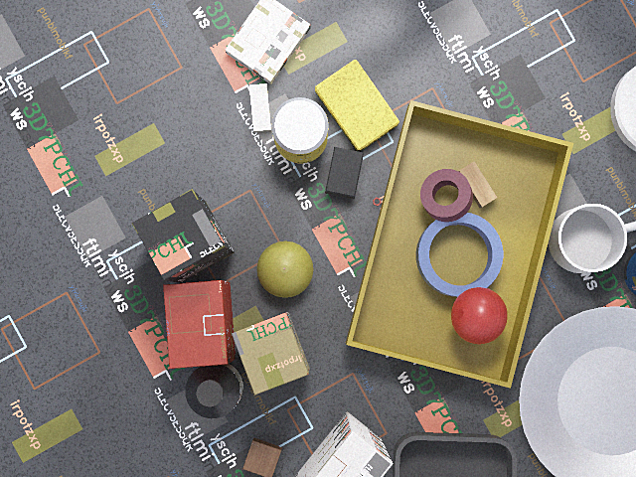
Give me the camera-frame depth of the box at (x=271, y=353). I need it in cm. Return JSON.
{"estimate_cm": 165}
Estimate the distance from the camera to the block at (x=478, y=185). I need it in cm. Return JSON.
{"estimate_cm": 182}
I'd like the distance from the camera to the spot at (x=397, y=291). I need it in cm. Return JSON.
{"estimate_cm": 184}
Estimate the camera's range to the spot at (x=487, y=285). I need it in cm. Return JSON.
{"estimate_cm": 179}
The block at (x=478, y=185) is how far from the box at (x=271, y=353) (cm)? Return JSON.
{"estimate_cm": 35}
